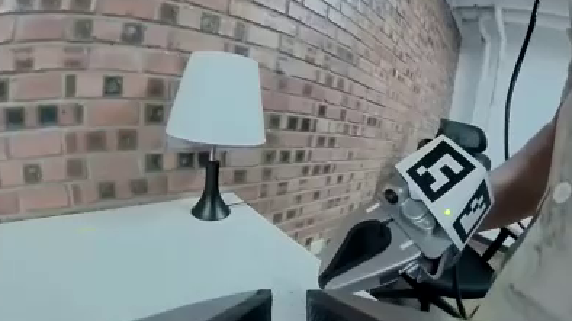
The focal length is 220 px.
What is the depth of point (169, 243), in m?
0.382
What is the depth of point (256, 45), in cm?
54.9
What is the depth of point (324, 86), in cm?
76.4
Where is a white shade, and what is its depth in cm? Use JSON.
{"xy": [218, 100], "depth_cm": 36.7}
